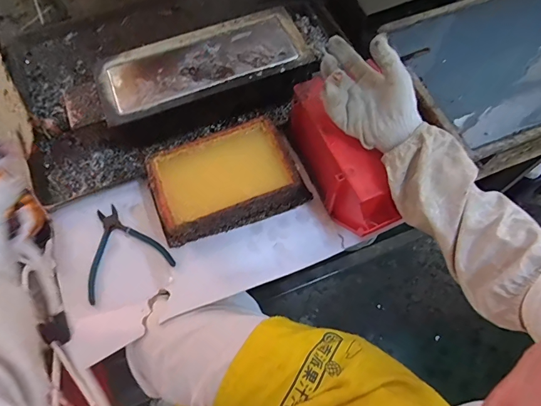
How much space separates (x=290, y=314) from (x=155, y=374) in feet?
2.652

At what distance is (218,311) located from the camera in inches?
20.34

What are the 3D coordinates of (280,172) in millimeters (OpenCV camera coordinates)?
(16, -48, 595)

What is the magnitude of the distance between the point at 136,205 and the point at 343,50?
1.253ft

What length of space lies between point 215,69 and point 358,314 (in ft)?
3.224

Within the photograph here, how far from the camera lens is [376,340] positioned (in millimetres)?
1252

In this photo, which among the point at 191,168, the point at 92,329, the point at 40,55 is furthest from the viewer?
the point at 40,55

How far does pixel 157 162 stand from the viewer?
1.826 ft

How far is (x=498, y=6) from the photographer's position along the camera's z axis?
948 millimetres

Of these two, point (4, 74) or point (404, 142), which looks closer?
point (404, 142)

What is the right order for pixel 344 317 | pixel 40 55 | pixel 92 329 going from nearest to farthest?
pixel 92 329, pixel 40 55, pixel 344 317

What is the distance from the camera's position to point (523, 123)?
167.5 cm

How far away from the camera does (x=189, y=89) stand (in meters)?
0.588

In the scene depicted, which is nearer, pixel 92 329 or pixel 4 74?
pixel 92 329

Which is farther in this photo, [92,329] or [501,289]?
[92,329]

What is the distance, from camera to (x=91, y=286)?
1.758ft

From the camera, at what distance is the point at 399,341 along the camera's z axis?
1.248 meters

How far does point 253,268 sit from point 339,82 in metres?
0.279

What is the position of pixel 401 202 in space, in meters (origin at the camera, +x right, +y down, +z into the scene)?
(0.163, -0.001, 0.464)

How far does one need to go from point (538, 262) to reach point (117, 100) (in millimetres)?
587

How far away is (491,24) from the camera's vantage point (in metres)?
1.060

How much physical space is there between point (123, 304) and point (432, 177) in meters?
0.444

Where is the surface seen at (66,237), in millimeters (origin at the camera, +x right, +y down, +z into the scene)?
(-308, 52, 564)
